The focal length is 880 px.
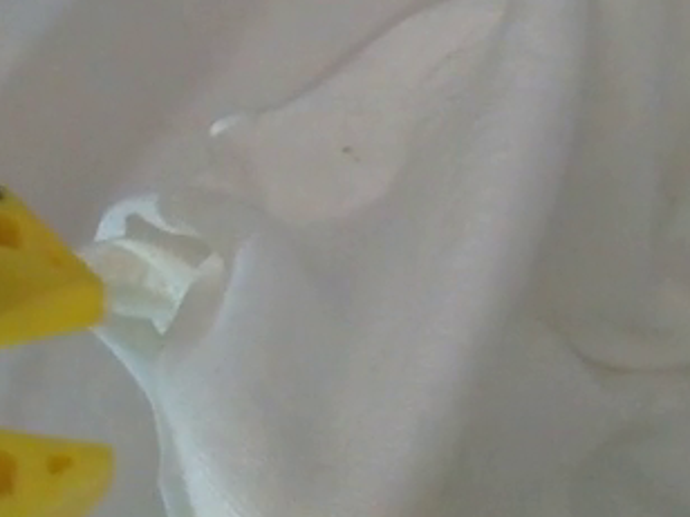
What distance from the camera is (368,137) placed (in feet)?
0.87

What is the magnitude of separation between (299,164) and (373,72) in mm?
38

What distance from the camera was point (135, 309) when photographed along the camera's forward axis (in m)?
0.22

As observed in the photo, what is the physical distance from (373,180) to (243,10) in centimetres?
13.9

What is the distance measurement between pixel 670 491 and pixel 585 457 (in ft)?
0.07

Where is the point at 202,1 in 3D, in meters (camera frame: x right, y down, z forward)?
(-0.060, -0.109, 0.373)

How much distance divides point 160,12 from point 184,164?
8.4 centimetres

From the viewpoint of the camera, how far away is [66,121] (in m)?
0.39

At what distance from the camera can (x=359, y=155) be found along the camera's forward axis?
26.4 centimetres

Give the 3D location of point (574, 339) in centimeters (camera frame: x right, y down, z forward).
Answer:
(5.5, 1.9, 21.1)

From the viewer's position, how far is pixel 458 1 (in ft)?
0.93

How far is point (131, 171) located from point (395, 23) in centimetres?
12.2

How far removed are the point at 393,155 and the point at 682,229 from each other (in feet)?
0.28

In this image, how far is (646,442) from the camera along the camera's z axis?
0.659ft

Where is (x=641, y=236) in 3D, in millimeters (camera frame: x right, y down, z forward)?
(68, -5, 205)

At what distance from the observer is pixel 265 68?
1.120 ft

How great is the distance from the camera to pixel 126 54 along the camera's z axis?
0.39 m

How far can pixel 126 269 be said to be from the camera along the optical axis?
21.5 cm
